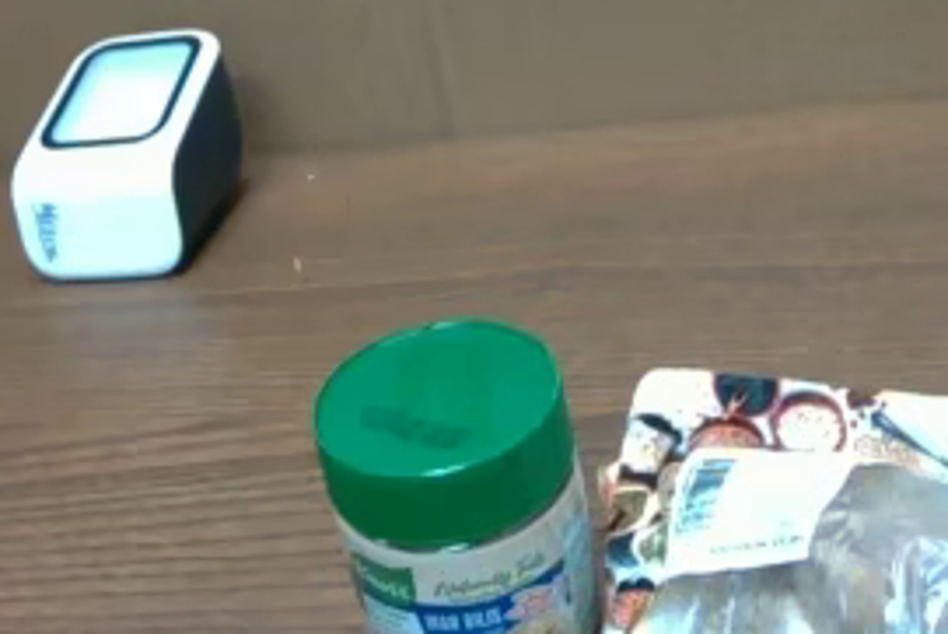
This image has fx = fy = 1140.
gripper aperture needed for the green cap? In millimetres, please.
Just about 60 millimeters.
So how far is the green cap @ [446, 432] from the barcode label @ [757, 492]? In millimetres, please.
I get 79 millimeters.
